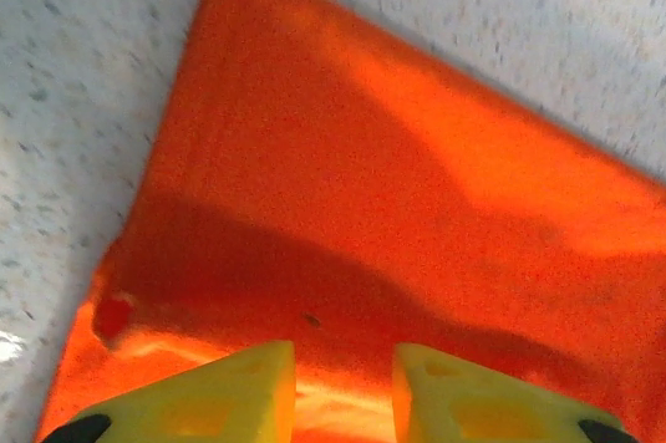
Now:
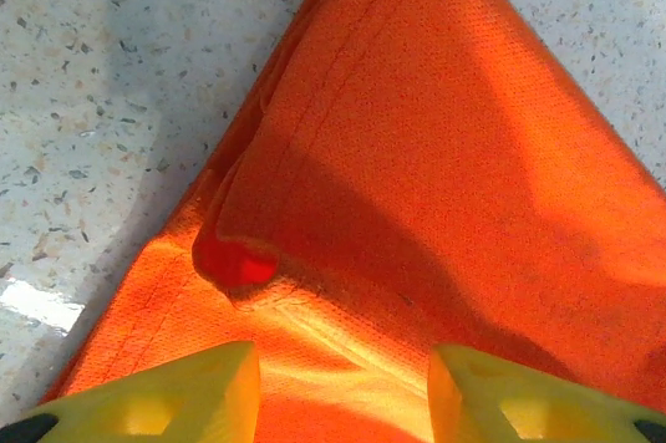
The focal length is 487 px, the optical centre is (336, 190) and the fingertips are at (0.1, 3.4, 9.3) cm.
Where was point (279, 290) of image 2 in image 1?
[140, 337]
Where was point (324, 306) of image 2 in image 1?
[192, 344]
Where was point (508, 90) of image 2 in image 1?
[397, 101]
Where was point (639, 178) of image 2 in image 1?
[577, 152]
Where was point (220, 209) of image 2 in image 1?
[116, 271]
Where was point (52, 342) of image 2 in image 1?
[22, 413]
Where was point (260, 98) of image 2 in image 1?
[149, 165]
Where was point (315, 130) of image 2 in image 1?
[201, 181]
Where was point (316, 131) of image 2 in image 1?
[203, 182]
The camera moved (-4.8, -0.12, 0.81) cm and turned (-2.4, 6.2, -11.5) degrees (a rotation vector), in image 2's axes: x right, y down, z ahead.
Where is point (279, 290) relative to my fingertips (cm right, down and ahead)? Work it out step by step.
Same point in image 1: (140, 337)
Lens distortion: small
Without the rotation = (140, 337) rotated by (2.4, -6.2, 11.5) degrees = (53, 273)
Shift in x = 53 - 279 = -226 px
Pixels from centre = 53 - 336 = -283 px
Depth = (focal length * move right - pixels from centre * move ahead) / shift = (487 * (-4.8) - (-283) * 0.81) / (-226) = (-2337.6 - (-229.23)) / (-226) = -2108.37 / (-226) = 9.3 cm
Right of the camera = (x - centre x) * depth / focal length = (279 - 336) * 9.3 / 487 = -1.1 cm
Down from the camera = (y - centre y) * depth / focal length = (290 - 190) * 9.3 / 487 = 1.9 cm
From the fingertips = (right, down, depth) - fingertips = (-1.1, 1.9, 9.3) - (0.1, 3.4, 9.3) = (-1.2, -1.5, 0.0) cm
Between the fingers? maybe
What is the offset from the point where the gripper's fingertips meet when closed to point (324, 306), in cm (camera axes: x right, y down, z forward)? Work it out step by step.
Same point in image 1: (192, 344)
Lens distortion: small
Without the rotation = (192, 344) rotated by (2.4, -6.2, 11.5) degrees = (108, 290)
Shift in x = 108 - 324 = -216 px
Pixels from centre = 108 - 336 = -228 px
Depth = (focal length * move right - pixels from centre * move ahead) / shift = (487 * (-4.8) - (-228) * 0.81) / (-216) = (-2337.6 - (-184.68)) / (-216) = -2152.92 / (-216) = 10.0 cm
Right of the camera = (x - centre x) * depth / focal length = (324 - 336) * 10.0 / 487 = -0.2 cm
Down from the camera = (y - centre y) * depth / focal length = (306 - 190) * 10.0 / 487 = 2.4 cm
From the fingertips = (right, down, depth) - fingertips = (-0.2, 2.4, 10.0) - (0.1, 3.4, 9.3) = (-0.3, -1.0, 0.7) cm
Between the fingers? maybe
